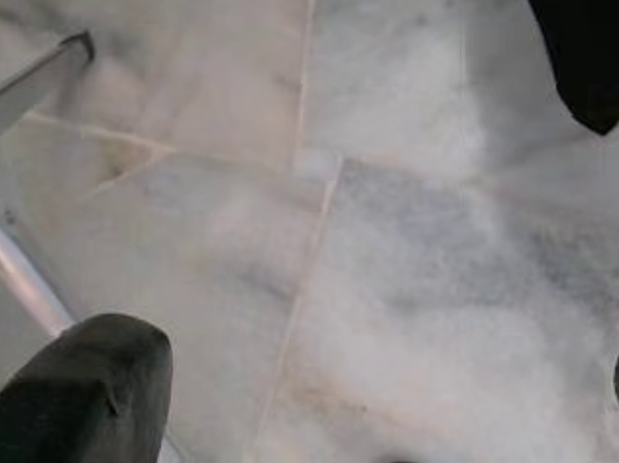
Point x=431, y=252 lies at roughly 27 inches from the camera.
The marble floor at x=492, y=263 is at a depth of 26 inches.
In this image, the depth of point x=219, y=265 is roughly 27 inches.
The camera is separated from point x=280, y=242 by 27 inches.
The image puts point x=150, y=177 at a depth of 28 inches.
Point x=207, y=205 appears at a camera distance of 28 inches.
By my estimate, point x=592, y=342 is 26 inches from the camera.
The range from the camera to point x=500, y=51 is 28 inches.
